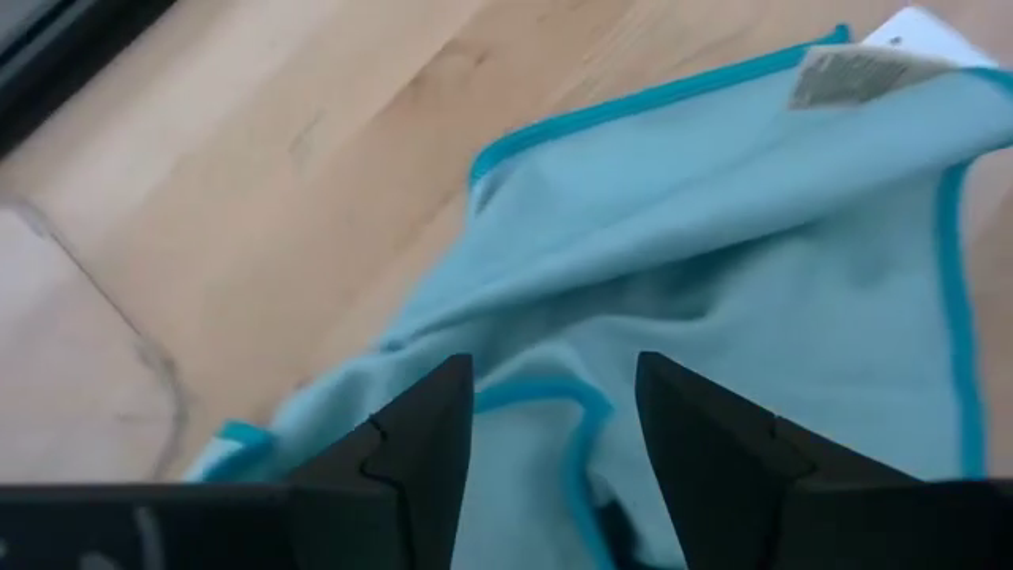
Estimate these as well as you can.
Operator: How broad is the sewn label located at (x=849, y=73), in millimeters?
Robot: 14 millimeters
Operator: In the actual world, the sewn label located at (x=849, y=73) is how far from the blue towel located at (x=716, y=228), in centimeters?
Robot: 6.5 centimeters
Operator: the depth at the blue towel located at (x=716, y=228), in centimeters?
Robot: 13.8 centimeters
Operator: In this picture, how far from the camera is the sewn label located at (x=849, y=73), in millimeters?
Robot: 149 millimeters
